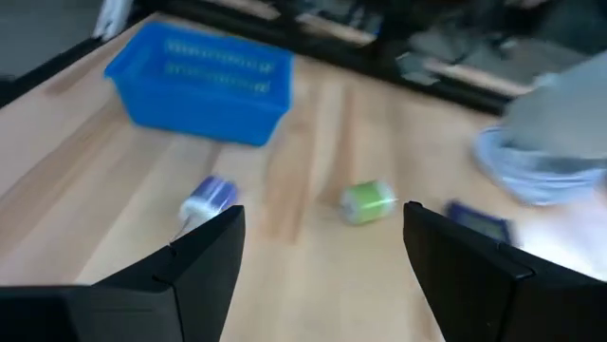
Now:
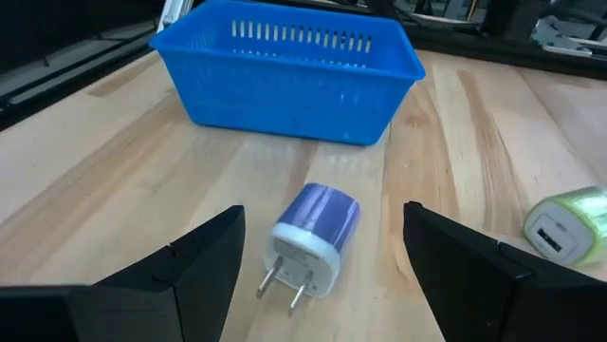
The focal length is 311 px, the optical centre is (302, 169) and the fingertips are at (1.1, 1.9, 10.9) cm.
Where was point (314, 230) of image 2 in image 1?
[211, 202]
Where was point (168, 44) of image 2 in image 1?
[119, 71]
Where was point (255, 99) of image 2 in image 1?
[182, 114]
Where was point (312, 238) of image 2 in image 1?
[209, 206]
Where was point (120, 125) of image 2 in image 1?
[76, 125]
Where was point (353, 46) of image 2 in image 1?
[259, 68]
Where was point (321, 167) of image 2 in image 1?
[225, 160]
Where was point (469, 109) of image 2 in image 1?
[340, 121]
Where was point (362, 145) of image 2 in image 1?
[256, 145]
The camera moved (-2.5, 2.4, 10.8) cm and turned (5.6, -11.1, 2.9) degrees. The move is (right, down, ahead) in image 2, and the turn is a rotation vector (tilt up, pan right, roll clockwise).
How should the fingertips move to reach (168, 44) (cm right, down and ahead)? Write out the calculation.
Same point in image 1: (119, 71)
Lens distortion: small
With the camera's turn undone = (119, 71) rotated by (-5.6, 11.1, -2.9) degrees = (192, 117)
Disparity in y = 117 − 44 = 73 px
Pixels from centre = 117 − 169 = -52 px
Depth = (focal length × move down − pixels from centre × move ahead) ÷ disparity = (311 × 2.4 − (-52) × 10.8) ÷ 73 = (746.4 − (-561.6)) ÷ 73 = 1308 ÷ 73 = 17.9 cm
Right of the camera = (x − centre x) × depth ÷ focal length = (168 − 302) × 17.9 ÷ 311 = -7.7 cm
Down from the camera = (y − centre y) × depth ÷ focal length = (44 − 169) × 17.9 ÷ 311 = -7.2 cm
From the fingertips = (right, down, depth) − fingertips = (-7.7, -7.2, 17.9) − (1.1, 1.9, 10.9) = (-8.8, -9.1, 7.0) cm
Between the fingers? no
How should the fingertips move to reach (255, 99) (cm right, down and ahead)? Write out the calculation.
Same point in image 1: (182, 114)
Lens distortion: small
With the camera's turn undone = (182, 114) rotated by (-5.6, 11.1, -2.9) degrees = (246, 151)
Disparity in y = 151 − 99 = 52 px
Pixels from centre = 151 − 169 = -18 px
Depth = (focal length × move down − pixels from centre × move ahead) ÷ disparity = (311 × 2.4 − (-18) × 10.8) ÷ 52 = (746.4 − (-194.4)) ÷ 52 = 940.8 ÷ 52 = 18.1 cm
Right of the camera = (x − centre x) × depth ÷ focal length = (255 − 302) × 18.1 ÷ 311 = -2.7 cm
Down from the camera = (y − centre y) × depth ÷ focal length = (99 − 169) × 18.1 ÷ 311 = -4.1 cm
From the fingertips = (right, down, depth) − fingertips = (-2.7, -4.1, 18.1) − (1.1, 1.9, 10.9) = (-3.8, -6.0, 7.2) cm
Between the fingers? no
